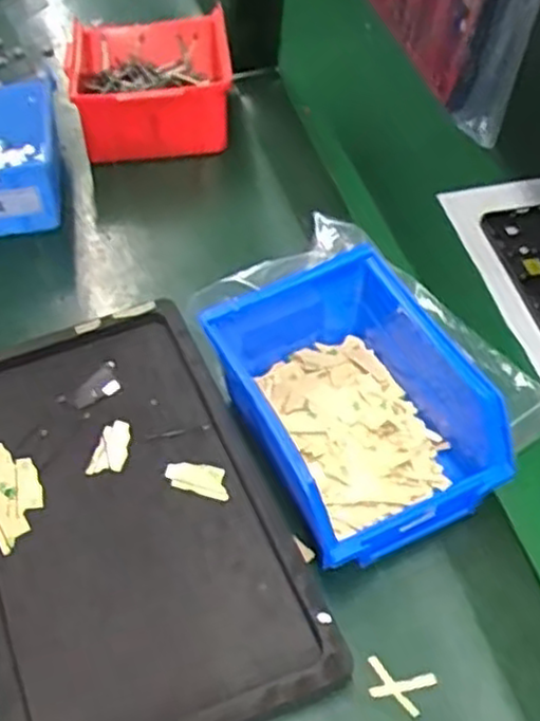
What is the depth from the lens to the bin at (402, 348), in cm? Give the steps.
Edge pixels: (287, 276), (429, 535)
Real size across the line of sight ≈ 15.9 cm
Size in the image = √((429 - 287)² + (535 - 276)²) = 295 px
Focal length ≈ 770 px
Depth = focal length × real size / size in the image = 770 × 15.9 / 295 = 41.5 cm
